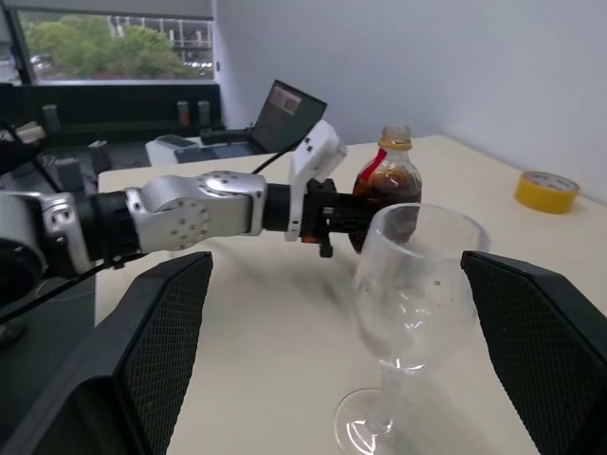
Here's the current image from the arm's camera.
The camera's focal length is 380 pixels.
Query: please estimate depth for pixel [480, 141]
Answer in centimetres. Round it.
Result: Roughly 79 centimetres from the viewpoint.
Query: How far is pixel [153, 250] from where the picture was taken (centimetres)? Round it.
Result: About 33 centimetres from the camera.
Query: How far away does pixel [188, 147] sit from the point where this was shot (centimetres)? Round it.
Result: 99 centimetres from the camera.
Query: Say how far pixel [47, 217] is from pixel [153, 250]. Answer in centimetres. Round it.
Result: About 8 centimetres, straight-line.
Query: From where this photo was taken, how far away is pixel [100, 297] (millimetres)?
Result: Maybe 364 millimetres.
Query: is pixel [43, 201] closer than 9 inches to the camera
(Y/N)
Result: N
